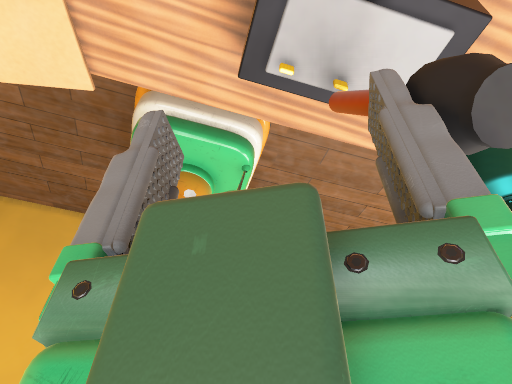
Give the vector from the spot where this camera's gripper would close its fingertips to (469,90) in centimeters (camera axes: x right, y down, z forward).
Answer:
(6.2, 0.2, -4.8)

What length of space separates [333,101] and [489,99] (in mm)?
154

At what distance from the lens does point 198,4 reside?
287 millimetres

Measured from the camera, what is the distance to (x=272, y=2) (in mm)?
237

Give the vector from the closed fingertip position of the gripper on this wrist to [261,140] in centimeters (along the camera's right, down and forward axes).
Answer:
(1.2, -13.1, 93.0)

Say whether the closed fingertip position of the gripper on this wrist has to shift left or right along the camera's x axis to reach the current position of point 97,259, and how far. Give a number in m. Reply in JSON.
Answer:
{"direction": "left", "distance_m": 0.044}

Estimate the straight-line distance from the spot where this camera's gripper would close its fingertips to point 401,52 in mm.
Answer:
158

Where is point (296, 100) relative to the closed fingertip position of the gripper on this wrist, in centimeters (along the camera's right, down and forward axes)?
(3.6, -6.0, 19.5)

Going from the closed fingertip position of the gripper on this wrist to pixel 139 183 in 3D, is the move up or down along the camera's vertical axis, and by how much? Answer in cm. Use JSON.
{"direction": "down", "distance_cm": 3.1}

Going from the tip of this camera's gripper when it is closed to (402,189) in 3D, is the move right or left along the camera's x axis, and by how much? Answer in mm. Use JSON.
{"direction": "right", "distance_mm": 43}

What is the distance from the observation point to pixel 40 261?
1622 millimetres

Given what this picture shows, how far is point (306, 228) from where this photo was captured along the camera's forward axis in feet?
0.16

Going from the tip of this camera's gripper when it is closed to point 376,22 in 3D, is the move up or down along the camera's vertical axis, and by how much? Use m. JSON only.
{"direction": "up", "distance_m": 0.085}

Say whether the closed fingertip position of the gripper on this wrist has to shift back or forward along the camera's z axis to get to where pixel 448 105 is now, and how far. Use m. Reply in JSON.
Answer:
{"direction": "back", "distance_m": 0.041}

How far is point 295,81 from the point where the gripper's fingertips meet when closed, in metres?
0.14

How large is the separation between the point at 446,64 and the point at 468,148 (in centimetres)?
3.0

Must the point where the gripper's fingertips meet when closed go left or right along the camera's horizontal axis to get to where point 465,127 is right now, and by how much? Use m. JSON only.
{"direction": "right", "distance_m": 0.062}

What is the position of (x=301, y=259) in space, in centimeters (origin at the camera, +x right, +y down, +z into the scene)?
(0.6, 0.9, 4.6)

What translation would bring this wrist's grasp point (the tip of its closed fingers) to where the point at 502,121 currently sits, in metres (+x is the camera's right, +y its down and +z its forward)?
(0.072, 0.012, -0.048)
